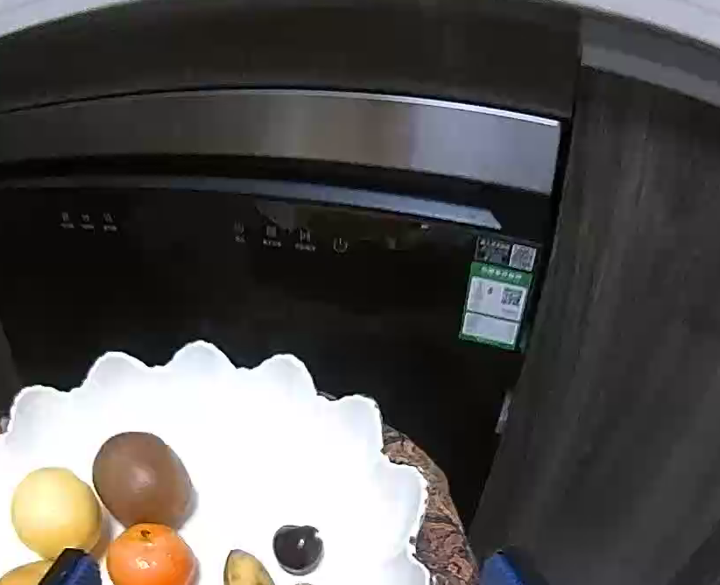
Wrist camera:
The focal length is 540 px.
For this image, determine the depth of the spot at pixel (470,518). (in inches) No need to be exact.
I'd say 20 in.

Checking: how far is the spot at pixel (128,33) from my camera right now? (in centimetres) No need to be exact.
Looks like 36 cm.

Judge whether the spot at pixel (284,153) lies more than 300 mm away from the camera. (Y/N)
Y.

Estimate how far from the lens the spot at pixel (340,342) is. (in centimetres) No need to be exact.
That's 45 cm.

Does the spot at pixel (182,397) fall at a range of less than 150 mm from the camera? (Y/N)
N.

